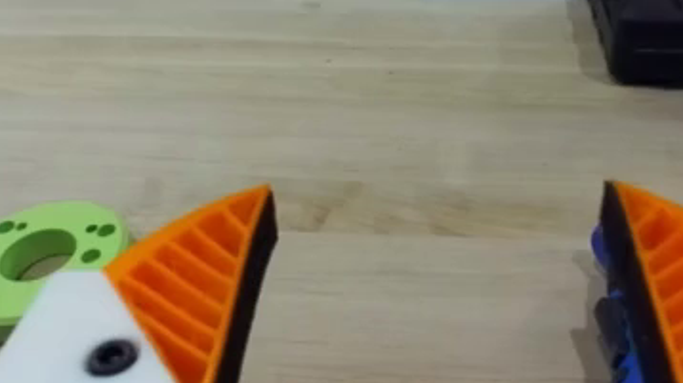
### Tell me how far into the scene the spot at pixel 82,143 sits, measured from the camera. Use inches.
~19.8 inches

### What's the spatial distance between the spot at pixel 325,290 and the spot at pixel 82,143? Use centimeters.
~22.4 centimeters

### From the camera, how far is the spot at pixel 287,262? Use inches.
~15.7 inches

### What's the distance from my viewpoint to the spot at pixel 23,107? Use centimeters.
~54.5 centimeters

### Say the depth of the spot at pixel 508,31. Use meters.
~0.574 meters

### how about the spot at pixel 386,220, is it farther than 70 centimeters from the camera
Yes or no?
No

